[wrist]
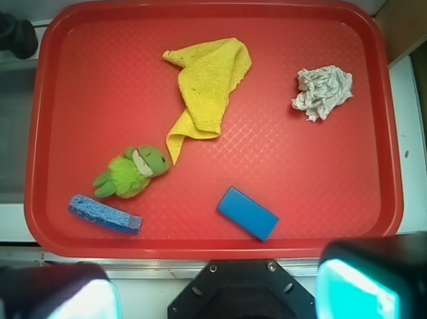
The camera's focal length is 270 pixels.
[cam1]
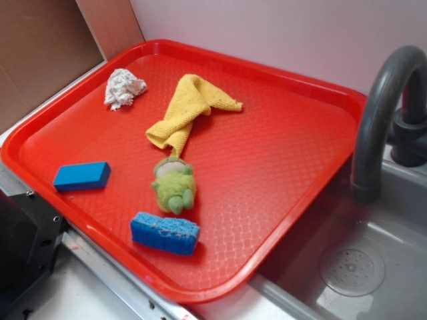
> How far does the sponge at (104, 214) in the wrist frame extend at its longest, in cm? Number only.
7.6
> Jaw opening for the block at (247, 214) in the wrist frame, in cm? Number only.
3.1
